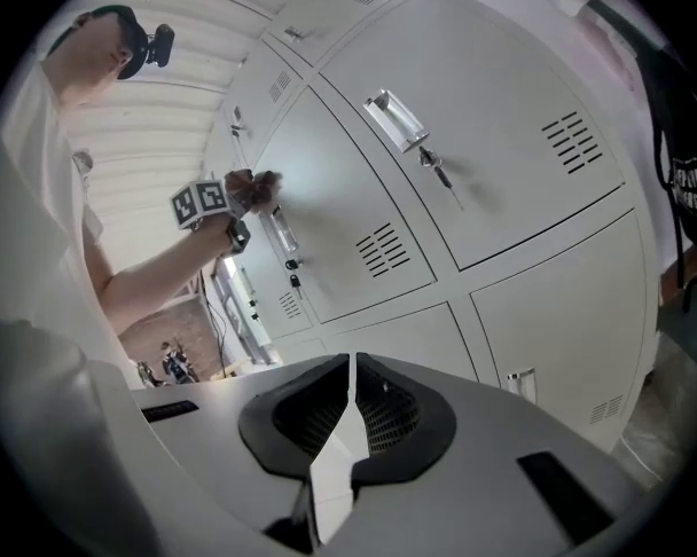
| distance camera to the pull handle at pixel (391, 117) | 0.177 m |
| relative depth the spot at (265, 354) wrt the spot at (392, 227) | 2.602 m |
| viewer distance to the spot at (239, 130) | 0.353 m |
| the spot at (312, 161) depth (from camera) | 0.266 m |
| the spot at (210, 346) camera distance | 3.521 m |
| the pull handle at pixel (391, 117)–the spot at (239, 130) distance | 0.467 m |
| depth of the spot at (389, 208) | 0.223 m |
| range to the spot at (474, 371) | 0.216 m |
